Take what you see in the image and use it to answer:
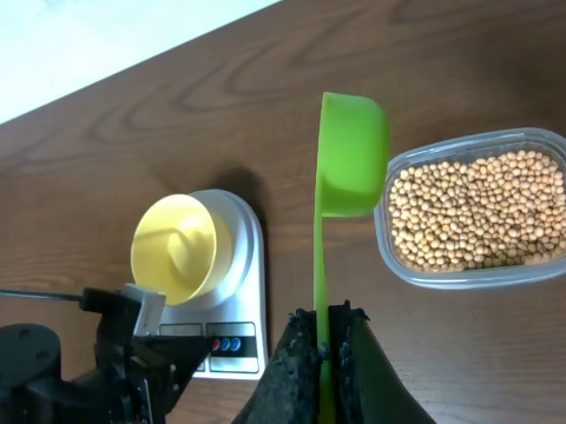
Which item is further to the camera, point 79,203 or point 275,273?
point 79,203

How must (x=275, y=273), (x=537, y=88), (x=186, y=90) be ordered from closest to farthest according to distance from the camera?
(x=537, y=88)
(x=275, y=273)
(x=186, y=90)

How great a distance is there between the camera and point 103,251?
0.603 metres

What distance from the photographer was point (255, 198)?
1.585ft

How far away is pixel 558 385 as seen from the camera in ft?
0.969

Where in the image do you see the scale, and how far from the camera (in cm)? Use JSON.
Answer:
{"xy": [239, 283], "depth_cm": 43.5}

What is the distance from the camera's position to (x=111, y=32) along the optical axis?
58.8cm

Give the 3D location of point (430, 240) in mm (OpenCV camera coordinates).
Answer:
(123, 24, 308)

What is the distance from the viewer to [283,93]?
494mm

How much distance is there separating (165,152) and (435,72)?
38.7 cm

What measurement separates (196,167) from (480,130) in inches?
14.30

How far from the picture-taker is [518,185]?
296 millimetres

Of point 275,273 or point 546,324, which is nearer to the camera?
point 546,324

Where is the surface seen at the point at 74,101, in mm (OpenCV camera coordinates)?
(-377, -201, 724)

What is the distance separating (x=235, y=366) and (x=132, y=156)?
1.197 feet

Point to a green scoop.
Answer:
(351, 140)

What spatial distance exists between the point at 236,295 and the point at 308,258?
3.61 inches

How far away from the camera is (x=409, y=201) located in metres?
0.323

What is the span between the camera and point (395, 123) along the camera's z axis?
1.348 feet
